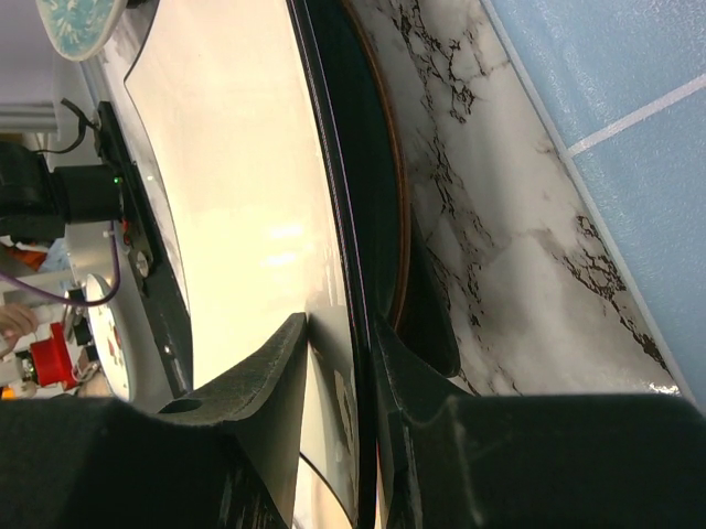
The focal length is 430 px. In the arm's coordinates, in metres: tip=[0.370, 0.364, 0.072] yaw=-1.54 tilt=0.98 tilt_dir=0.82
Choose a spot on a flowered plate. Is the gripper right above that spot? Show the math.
Flowered plate: pixel (79, 27)
Spot straight below the gripper: (435, 289)
Error right in the image ≈ -0.313 m
Error up in the image ≈ 0.159 m
Image right, in the arm's axes = (cos(yaw), sin(yaw)) = (cos(-1.54), sin(-1.54)) = (0.031, -1.000)
Image up, in the arm's axes = (-sin(yaw), cos(yaw)) = (1.000, 0.031)
Move = error right * image right + error up * image up = -0.313 * (0.031, -1.000) + 0.159 * (1.000, 0.031) = (0.149, 0.318) m
New position = tip + move = (0.370, 0.364) + (0.149, 0.318) = (0.519, 0.682) m
Length of the move = sqrt(0.149^2 + 0.318^2) = 0.351 m
Lined up (within 0.02 m)? 0.351 >= 0.02, so no
